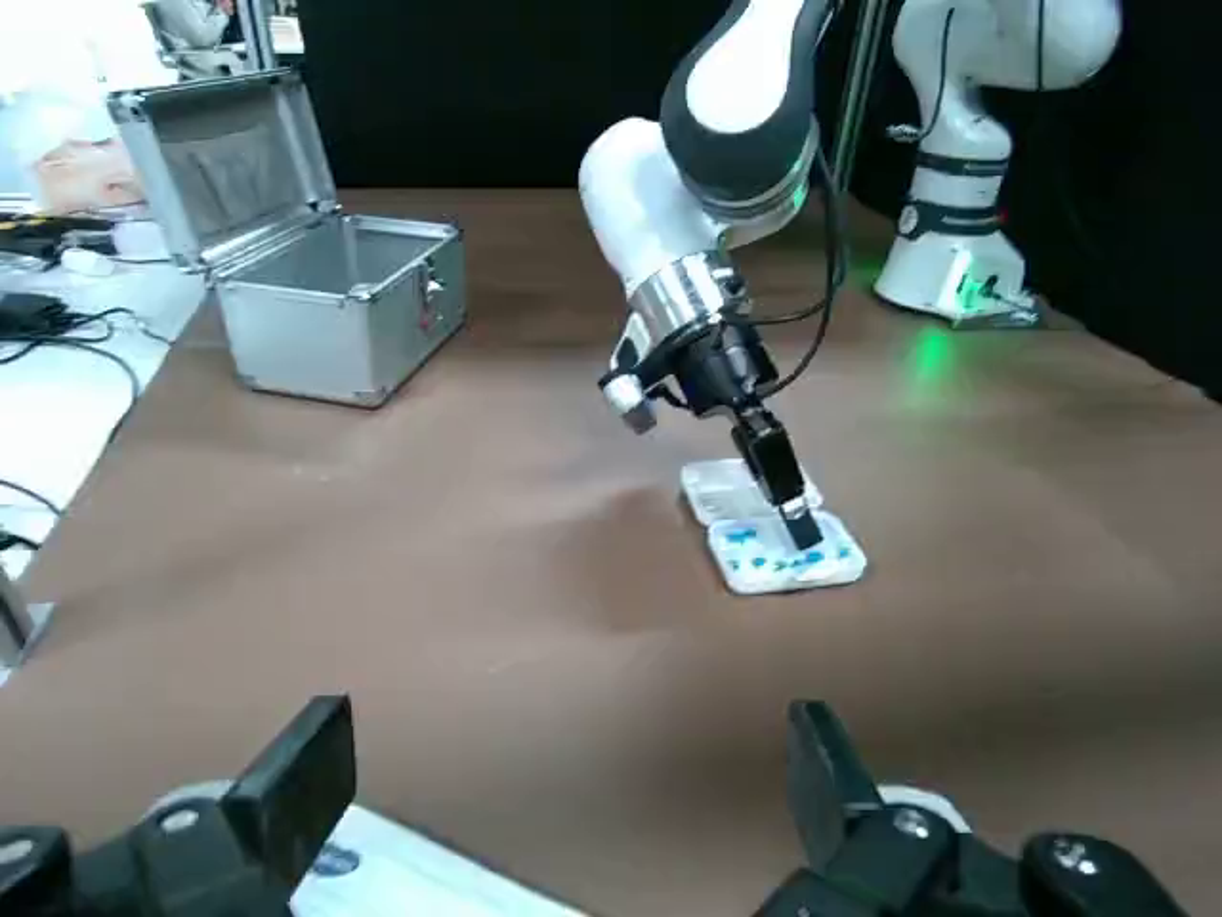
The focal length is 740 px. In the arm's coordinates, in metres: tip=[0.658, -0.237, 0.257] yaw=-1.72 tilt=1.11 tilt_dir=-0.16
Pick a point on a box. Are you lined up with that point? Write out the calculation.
Box: pixel (774, 545)
Spot straight below the gripper: below the picture
Gap right in the picture ~ 0.130 m
Gap up in the picture ~ 0.339 m
Picture right, in the arm's axes = (cos(yaw), sin(yaw)) = (cos(-1.72), sin(-1.72)) = (-0.149, -0.989)
Picture up, in the arm's axes = (-sin(yaw), cos(yaw)) = (0.989, -0.149)
Move = gap right * picture right + gap up * picture up = 0.130 * (-0.149, -0.989) + 0.339 * (0.989, -0.149) = (0.316, -0.179) m
Goal = tip + move = (0.658, -0.237) + (0.316, -0.179) = (0.974, -0.416) m
Length of the move = sqrt(0.316**2 + (-0.179)**2) = 0.363 m
Lined up (within 0.02 m)? 0.363 >= 0.02, so no
